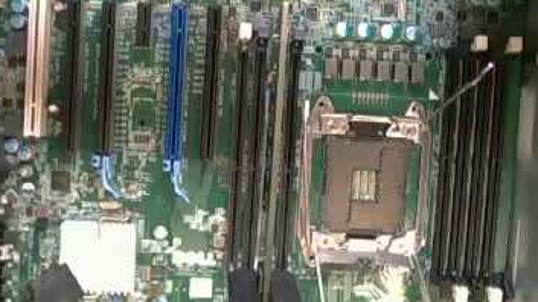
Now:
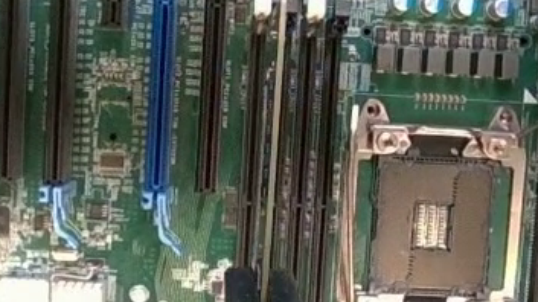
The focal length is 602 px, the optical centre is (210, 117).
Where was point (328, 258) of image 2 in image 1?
[292, 208]
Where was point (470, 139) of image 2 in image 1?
[391, 124]
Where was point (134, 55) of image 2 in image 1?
[157, 66]
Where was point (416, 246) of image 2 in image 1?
[354, 199]
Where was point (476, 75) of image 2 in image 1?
[395, 80]
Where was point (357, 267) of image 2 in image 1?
[312, 214]
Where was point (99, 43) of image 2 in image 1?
[133, 57]
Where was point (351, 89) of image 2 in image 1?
[308, 89]
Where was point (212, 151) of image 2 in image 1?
[211, 132]
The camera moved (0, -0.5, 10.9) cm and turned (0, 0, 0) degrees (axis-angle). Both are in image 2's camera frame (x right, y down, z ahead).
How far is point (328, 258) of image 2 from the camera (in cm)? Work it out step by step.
In image 1: (292, 208)
Lens distortion: small
With the camera's turn undone = (292, 208) rotated by (0, 0, 0) degrees = (292, 208)
Parallax in y = 208 - 258 = -50 px
Pixels from centre = 208 - 117 = 91 px
Depth = (focal length * move down - pixels from centre * move ahead) / parallax = (602 * (-0.5) - 91 * 10.9) / (-50) = (-301 - 991.9) / (-50) = -1292.9 / (-50) = 25.9 cm
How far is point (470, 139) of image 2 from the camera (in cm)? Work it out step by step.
In image 1: (391, 124)
Lens distortion: small
With the camera's turn undone = (391, 124) rotated by (0, 0, 0) degrees = (391, 124)
Parallax in x = 391 - 470 = -79 px
Pixels from centre = 391 - 210 = 181 px
Depth = (focal length * move right - pixels from centre * move ahead) / parallax = (602 * 0 - 181 * 10.9) / (-79) = (0 - 1972.9) / (-79) = -1972.9 / (-79) = 25.0 cm
